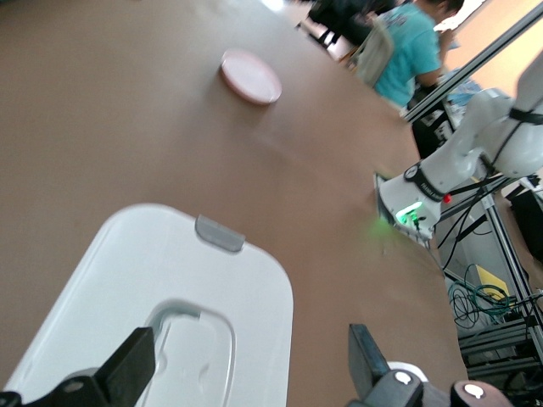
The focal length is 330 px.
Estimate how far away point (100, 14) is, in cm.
73.0
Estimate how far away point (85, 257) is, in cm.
30.8
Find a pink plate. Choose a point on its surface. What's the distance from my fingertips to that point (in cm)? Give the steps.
Where the fingertips would meet: pixel (253, 331), depth ≈ 16.4 cm
Pink plate: pixel (246, 72), depth ≈ 92.2 cm
Forward = object depth - fingertip depth = 92.2 - 16.4 = 75.8 cm
Right of the fingertips ≈ -6.8 cm
Down from the fingertips ≈ -44.2 cm
Distance = √(forward² + right² + down²) = √(75.8² + (-6.8)² + (-44.2)²) = 88.0 cm
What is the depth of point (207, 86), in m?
0.812
